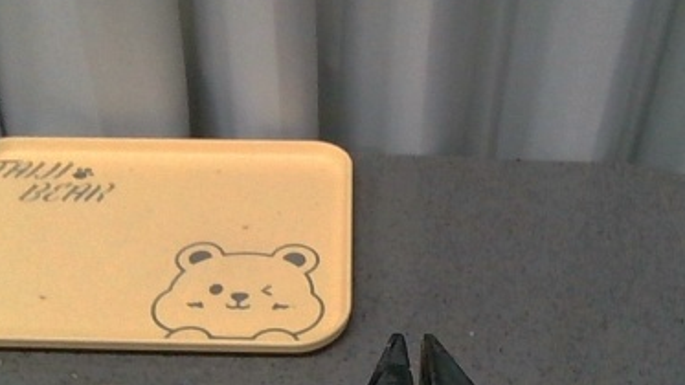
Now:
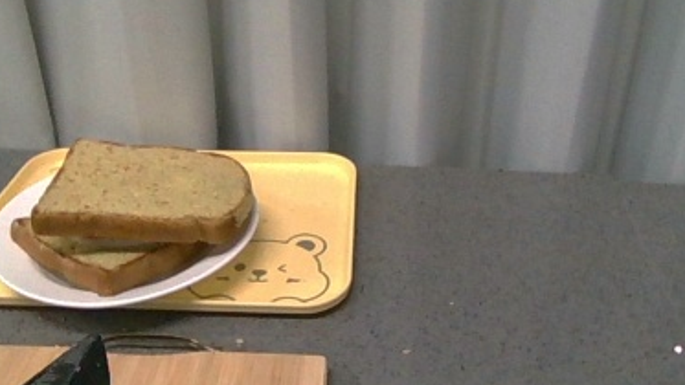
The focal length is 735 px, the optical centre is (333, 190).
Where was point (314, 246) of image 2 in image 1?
[305, 261]
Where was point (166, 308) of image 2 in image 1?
[126, 348]
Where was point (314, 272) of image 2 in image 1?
[306, 295]
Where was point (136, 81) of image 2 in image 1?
[91, 60]
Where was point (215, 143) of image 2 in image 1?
[187, 129]
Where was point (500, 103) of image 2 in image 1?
[517, 83]
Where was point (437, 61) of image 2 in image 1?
[447, 35]
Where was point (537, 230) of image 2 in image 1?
[564, 235]
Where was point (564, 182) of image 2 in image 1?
[591, 174]
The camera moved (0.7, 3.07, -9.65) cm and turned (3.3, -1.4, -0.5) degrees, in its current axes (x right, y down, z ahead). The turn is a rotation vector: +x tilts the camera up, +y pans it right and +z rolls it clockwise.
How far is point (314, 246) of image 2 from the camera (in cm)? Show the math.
Same point in image 1: (305, 261)
Lens distortion: small
Without the rotation = (305, 261) rotated by (-3.3, 1.4, 0.5) degrees = (322, 304)
Parallax in y = 304 − 246 = 58 px
Pixels from centre = 304 − 190 = 114 px
Depth = (focal length × move down − pixels from centre × move ahead) ÷ parallax = (735 × 3.07 − 114 × (-9.65)) ÷ 58 = (2256.45 − (-1100.1)) ÷ 58 = 3356.55 ÷ 58 = 57.9 cm
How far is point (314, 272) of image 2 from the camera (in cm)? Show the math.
Same point in image 1: (306, 295)
Lens distortion: small
Without the rotation = (306, 295) rotated by (-3.3, 1.4, 0.5) degrees = (323, 338)
Parallax in y = 338 − 272 = 66 px
Pixels from centre = 338 − 190 = 148 px
Depth = (focal length × move down − pixels from centre × move ahead) ÷ parallax = (735 × 3.07 − 148 × (-9.65)) ÷ 66 = (2256.45 − (-1428.2)) ÷ 66 = 3684.65 ÷ 66 = 55.8 cm
